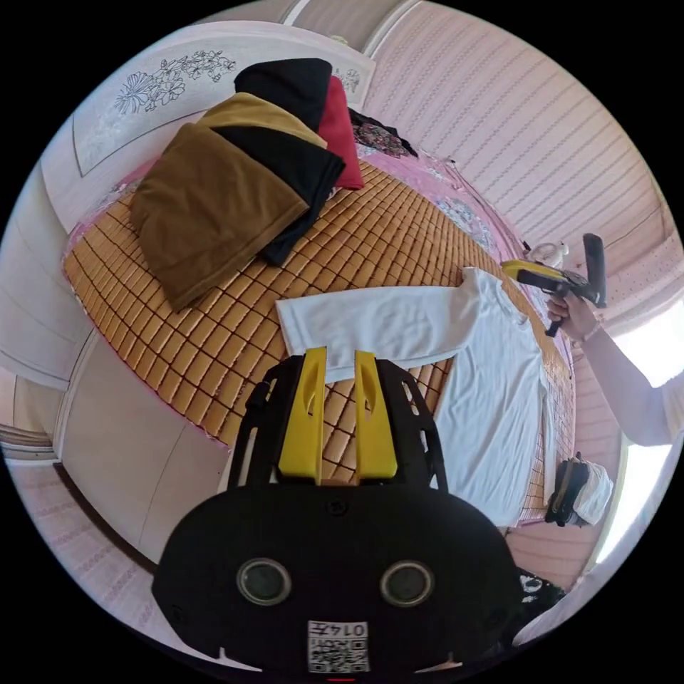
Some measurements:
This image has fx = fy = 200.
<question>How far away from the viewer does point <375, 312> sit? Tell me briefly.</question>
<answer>Roughly 30.0 centimeters.</answer>
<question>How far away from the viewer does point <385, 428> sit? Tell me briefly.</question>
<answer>Roughly 7.4 centimeters.</answer>
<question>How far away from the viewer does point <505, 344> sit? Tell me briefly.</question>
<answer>Roughly 43.2 centimeters.</answer>
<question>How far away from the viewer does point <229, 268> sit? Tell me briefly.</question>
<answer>Roughly 23.0 centimeters.</answer>
